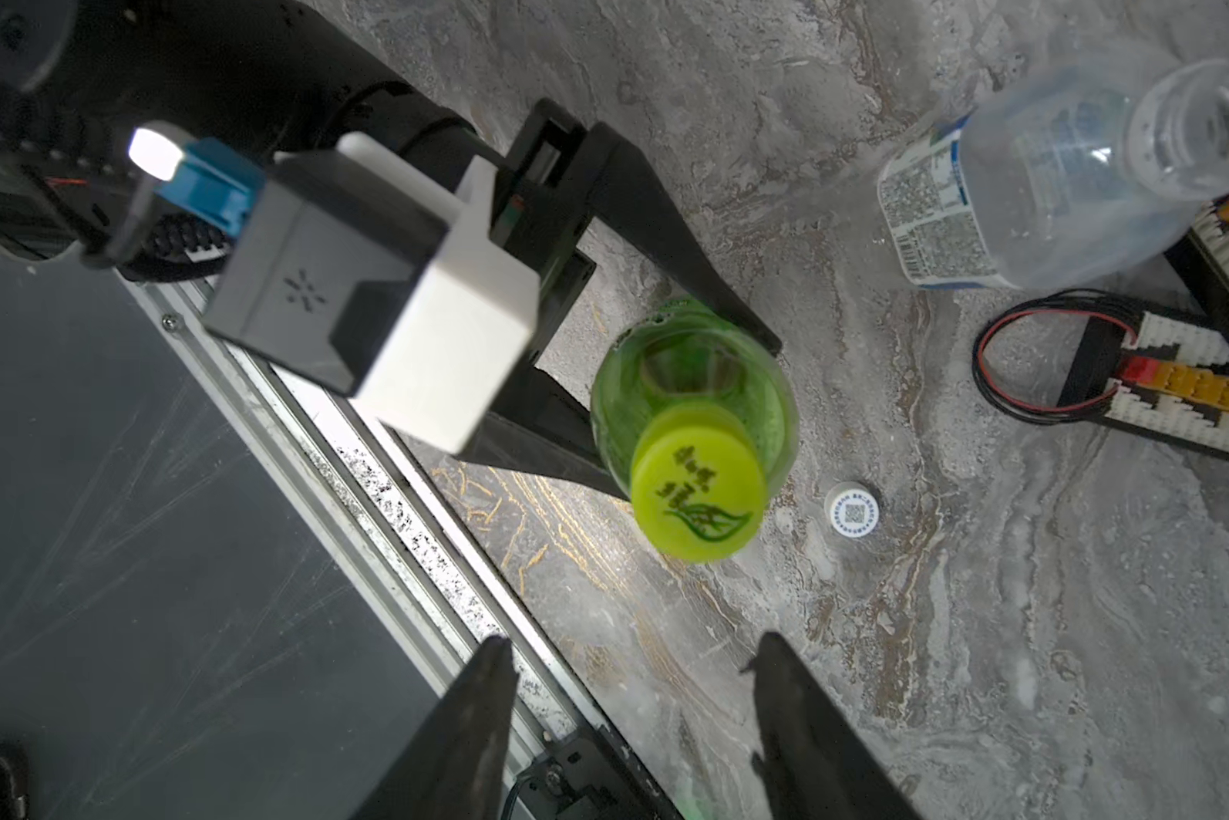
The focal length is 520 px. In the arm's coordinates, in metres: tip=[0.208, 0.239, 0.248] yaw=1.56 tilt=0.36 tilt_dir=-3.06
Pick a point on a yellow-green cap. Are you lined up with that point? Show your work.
Yellow-green cap: pixel (700, 496)
Where the gripper would land: (652, 414)
Error right in the image ≈ 0.013 m
Error up in the image ≈ 0.023 m (as if seen from straight overhead; perspective puts the point's pixel below the landing spot)
Image right, in the arm's axes = (cos(yaw), sin(yaw)) = (cos(1.56), sin(1.56)) = (0.011, 1.000)
Image up, in the arm's axes = (-sin(yaw), cos(yaw)) = (-1.000, 0.011)
Move = error right × image right + error up × image up = 0.013 × (0.011, 1.000) + 0.023 × (-1.000, 0.011) = (-0.023, 0.013) m
Target = tip + move = (0.208, 0.239) + (-0.023, 0.013) = (0.185, 0.252) m
Distance to move = √((-0.023)² + 0.013²) = 0.026 m
Lined up (within 0.02 m)? 0.026 ≥ 0.02, so no
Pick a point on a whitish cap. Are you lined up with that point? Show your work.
Whitish cap: pixel (851, 514)
Where the gripper would land: (652, 414)
Error right in the image ≈ 0.125 m
Error up in the image ≈ -0.055 m
Image right, in the arm's axes = (cos(yaw), sin(yaw)) = (cos(1.56), sin(1.56)) = (0.011, 1.000)
Image up, in the arm's axes = (-sin(yaw), cos(yaw)) = (-1.000, 0.011)
Move = error right × image right + error up × image up = 0.125 × (0.011, 1.000) + (-0.055) × (-1.000, 0.011) = (0.056, 0.124) m
Target = tip + move = (0.208, 0.239) + (0.056, 0.124) = (0.264, 0.363) m
Distance to move = √(0.056² + 0.124²) = 0.136 m
Lined up (within 0.02 m)? 0.136 ≥ 0.02, so no
